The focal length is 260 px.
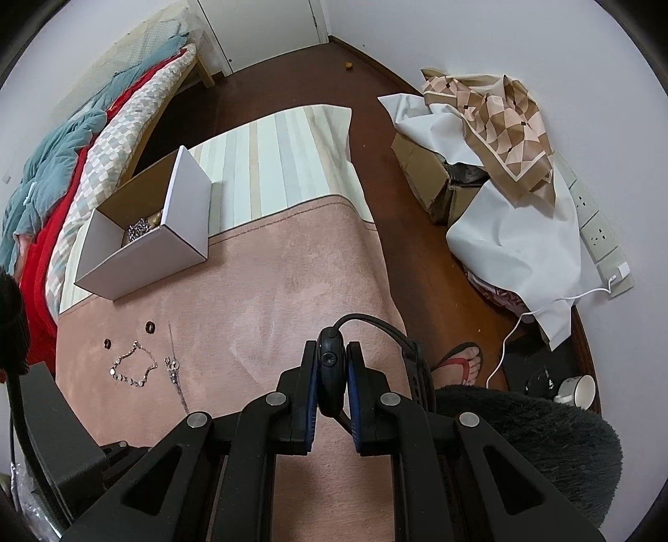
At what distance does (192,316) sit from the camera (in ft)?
0.738

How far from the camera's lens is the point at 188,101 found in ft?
4.863

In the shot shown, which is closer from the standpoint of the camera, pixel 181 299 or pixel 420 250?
pixel 181 299

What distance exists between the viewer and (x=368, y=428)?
0.071 m

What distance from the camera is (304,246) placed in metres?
0.229

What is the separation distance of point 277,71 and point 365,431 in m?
2.072

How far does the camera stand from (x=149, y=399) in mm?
201

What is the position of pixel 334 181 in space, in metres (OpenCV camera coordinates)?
(0.003, -0.107, 0.254)

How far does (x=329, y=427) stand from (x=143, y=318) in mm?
235

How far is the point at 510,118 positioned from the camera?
0.383m

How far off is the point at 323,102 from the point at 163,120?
1.436 meters

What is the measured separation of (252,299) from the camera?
0.220m

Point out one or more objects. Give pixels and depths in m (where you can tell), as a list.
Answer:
- striped rug (284, 166): 0.274 m
- dark fuzzy fabric (542, 438)
- cup (577, 390)
- black watch (331, 367): 0.099 m
- red flip-flop (460, 362): 0.534 m

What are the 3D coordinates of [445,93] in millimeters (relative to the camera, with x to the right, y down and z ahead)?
(335, -561, 550)

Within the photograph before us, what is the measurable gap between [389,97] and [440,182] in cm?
41.9

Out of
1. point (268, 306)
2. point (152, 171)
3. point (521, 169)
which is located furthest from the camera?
point (521, 169)

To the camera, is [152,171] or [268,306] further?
[152,171]

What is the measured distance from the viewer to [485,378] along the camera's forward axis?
0.523 meters
